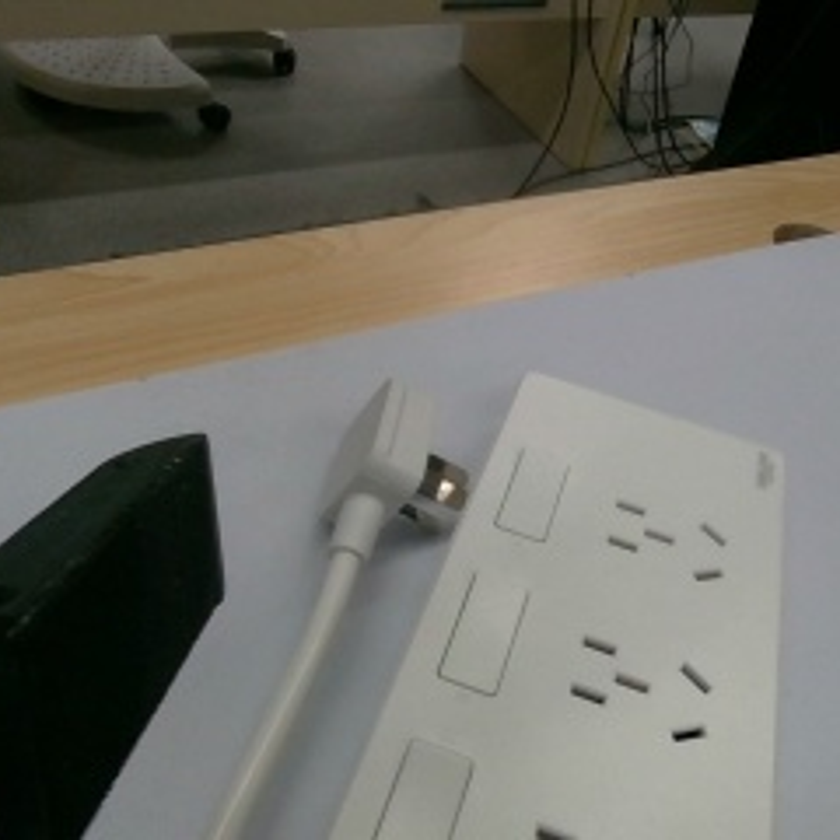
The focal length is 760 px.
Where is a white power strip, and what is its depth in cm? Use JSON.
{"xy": [575, 726], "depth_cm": 16.4}
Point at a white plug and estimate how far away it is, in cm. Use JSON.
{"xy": [390, 477], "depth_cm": 19.7}
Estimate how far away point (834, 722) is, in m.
0.200
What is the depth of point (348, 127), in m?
1.674
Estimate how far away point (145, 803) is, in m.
0.165
